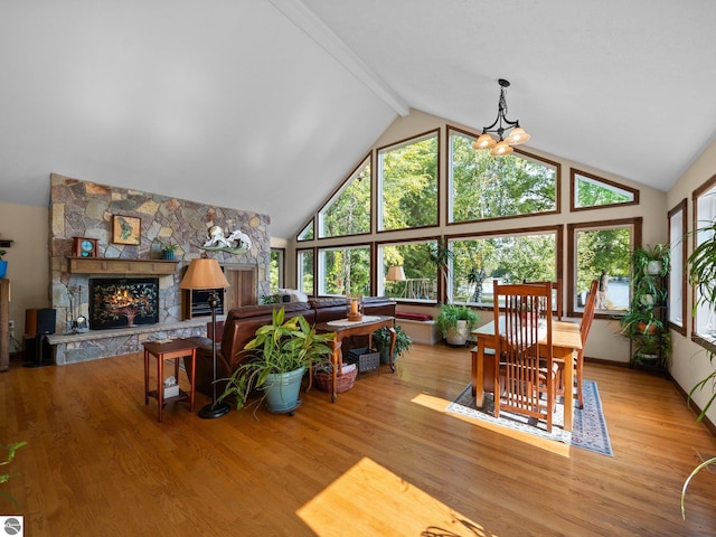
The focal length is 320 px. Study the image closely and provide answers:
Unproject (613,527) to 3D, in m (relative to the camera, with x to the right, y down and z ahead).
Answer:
(1.28, 1.29, 1.59)

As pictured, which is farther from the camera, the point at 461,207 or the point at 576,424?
the point at 461,207

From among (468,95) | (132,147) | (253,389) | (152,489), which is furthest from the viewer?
(132,147)

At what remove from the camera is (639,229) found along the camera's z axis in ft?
14.1

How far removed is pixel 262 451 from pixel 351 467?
0.66 m

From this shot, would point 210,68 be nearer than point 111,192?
Yes

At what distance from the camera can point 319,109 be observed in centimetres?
561

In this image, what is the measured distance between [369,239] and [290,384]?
4873mm

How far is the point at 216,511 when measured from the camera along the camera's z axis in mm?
1696

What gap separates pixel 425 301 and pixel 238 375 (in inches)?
166

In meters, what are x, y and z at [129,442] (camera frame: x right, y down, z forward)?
(-1.70, 1.29, 2.36)

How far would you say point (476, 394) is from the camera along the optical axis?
3154 mm

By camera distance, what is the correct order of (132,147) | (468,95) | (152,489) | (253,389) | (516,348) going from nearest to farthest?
1. (152,489)
2. (516,348)
3. (253,389)
4. (468,95)
5. (132,147)

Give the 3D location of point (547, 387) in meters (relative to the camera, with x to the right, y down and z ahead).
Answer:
(1.48, 0.93, 2.49)

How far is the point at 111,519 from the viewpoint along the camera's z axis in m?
1.64

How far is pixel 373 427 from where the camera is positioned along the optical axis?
260cm

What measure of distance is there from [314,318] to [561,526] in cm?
271

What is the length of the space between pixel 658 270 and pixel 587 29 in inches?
134

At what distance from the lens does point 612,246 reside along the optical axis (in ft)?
15.0

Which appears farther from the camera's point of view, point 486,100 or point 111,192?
point 111,192

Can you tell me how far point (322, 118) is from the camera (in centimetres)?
585

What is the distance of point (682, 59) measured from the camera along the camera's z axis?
6.26 ft

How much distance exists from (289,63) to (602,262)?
5.39 m
